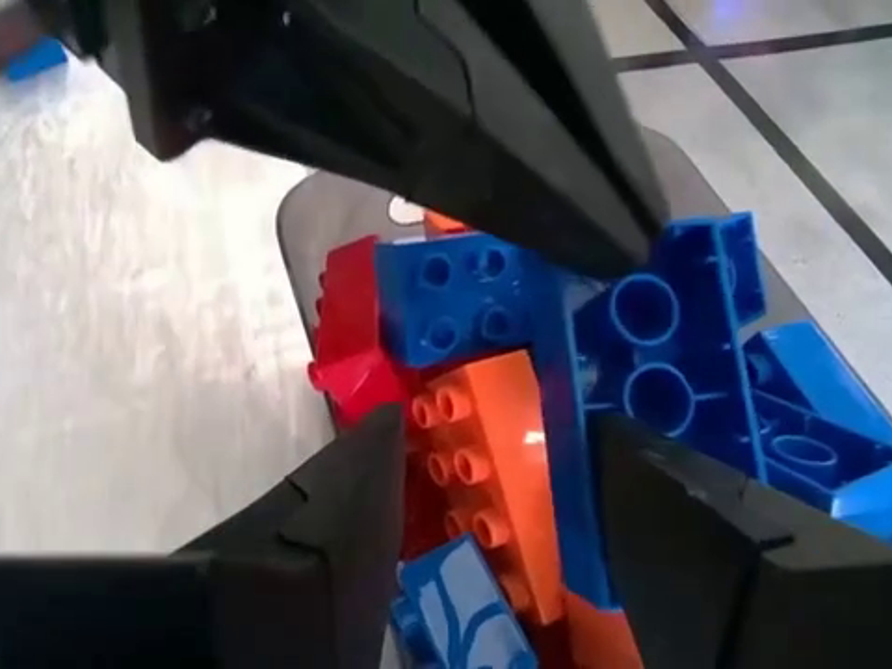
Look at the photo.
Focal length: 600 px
Query: Counting the blue two-by-several brick at pixel (x=638, y=354) and the orange block at pixel (x=476, y=407), how many lie further left in the image than the orange block at pixel (x=476, y=407): one or none?
Result: None.
Query: If motion from the blue two-by-several brick at pixel (x=638, y=354)'s position to the blue block at pixel (x=452, y=277)'s position continued one more equal step, would it end up to the right or left of the blue block at pixel (x=452, y=277)?
Result: Left.
